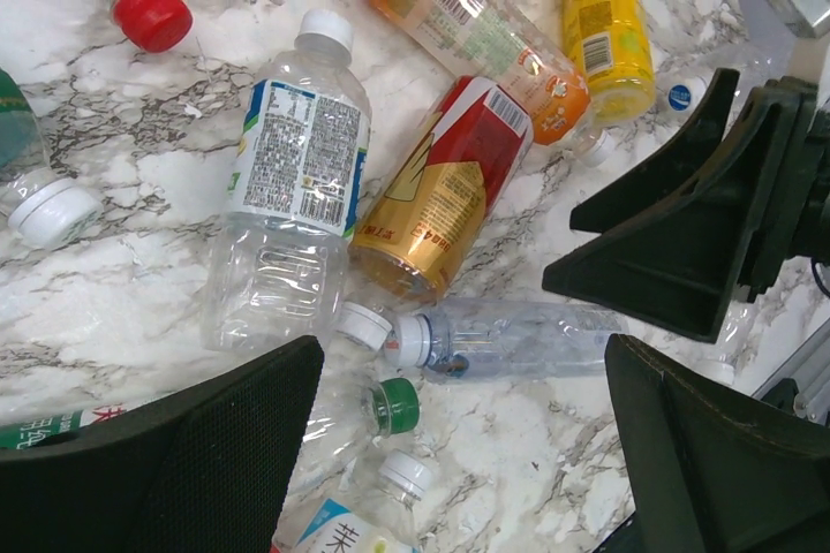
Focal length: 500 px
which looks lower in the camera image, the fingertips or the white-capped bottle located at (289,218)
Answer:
the fingertips
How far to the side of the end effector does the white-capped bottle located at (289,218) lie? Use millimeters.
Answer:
88 millimeters left
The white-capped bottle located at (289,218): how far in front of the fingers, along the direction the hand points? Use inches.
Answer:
3.9 inches
